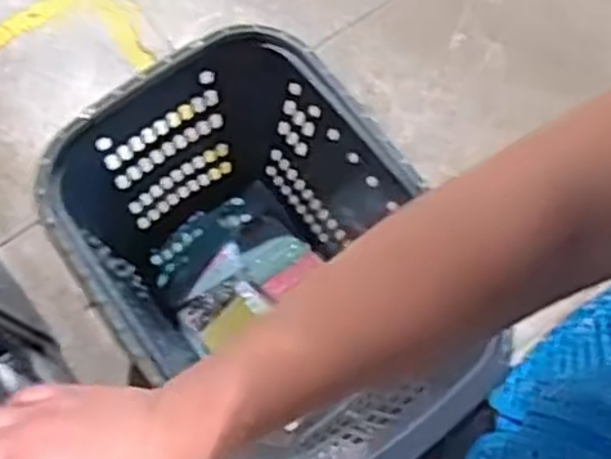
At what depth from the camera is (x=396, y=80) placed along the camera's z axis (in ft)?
4.65

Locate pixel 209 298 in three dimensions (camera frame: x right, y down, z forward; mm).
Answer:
(-142, 102, 1186)

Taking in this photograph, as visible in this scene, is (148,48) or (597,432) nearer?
(597,432)

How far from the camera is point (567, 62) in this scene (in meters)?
1.47

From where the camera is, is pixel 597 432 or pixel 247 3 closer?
pixel 597 432

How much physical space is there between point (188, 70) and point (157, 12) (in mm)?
543

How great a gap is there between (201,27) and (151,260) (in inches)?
18.66

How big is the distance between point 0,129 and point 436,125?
749 mm

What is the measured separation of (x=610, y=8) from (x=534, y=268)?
135.7cm

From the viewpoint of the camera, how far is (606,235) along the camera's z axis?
0.936ft

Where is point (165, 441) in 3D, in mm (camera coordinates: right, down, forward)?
(-59, 89, 341)

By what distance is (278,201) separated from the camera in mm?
1249

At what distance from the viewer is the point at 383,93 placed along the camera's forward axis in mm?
1399

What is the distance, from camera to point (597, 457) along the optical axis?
1.256 feet

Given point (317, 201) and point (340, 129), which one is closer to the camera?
point (340, 129)

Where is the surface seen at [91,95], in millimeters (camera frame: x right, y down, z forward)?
(-378, -237, 1411)

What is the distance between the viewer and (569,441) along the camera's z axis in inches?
15.56

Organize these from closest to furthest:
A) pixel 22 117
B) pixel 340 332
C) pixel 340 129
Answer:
pixel 340 332, pixel 340 129, pixel 22 117

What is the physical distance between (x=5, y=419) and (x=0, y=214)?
1.03 meters

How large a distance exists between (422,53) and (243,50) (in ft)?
1.93

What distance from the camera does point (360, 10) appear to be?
146.7 centimetres

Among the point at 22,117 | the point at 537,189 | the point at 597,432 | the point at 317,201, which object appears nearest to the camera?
the point at 537,189

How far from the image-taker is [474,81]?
1455 mm
